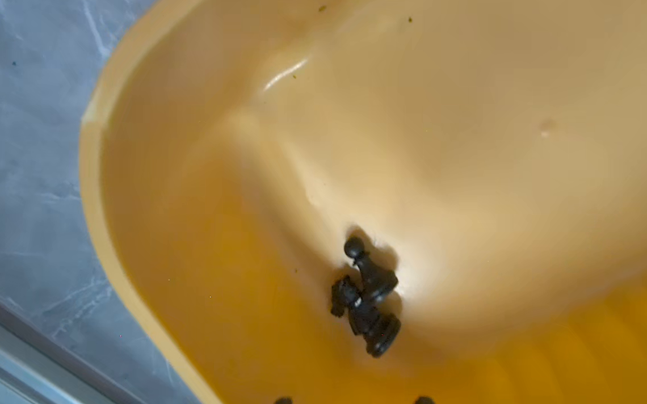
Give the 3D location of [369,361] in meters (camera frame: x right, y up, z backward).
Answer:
(0.020, -0.063, -0.162)

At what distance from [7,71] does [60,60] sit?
0.080 feet

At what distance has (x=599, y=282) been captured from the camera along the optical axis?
0.14 m

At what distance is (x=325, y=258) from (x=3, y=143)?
0.14 meters

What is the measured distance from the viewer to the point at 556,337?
0.14m

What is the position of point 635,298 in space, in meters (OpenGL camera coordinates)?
(0.119, -0.034, -0.136)

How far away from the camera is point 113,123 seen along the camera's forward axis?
0.09 metres

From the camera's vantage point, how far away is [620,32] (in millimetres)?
115

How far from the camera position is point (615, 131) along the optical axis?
12.5 cm

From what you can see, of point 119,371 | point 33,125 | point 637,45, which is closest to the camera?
point 637,45

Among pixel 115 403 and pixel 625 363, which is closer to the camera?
pixel 625 363

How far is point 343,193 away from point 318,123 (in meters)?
0.03

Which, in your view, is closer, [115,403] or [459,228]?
[459,228]

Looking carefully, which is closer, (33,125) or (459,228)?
(459,228)

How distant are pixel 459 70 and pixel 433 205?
1.83 inches

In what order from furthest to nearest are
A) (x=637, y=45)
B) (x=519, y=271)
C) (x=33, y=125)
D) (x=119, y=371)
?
(x=119, y=371) > (x=33, y=125) > (x=519, y=271) > (x=637, y=45)

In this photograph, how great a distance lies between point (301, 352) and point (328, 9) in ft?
0.37

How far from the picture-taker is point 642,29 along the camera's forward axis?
0.11m

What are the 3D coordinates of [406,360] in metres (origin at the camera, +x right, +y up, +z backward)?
(0.036, -0.064, -0.163)

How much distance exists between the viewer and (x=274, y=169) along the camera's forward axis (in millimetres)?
148

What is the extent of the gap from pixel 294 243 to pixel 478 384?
93 mm

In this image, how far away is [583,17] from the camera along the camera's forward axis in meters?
0.12

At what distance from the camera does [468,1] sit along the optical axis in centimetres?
12.0
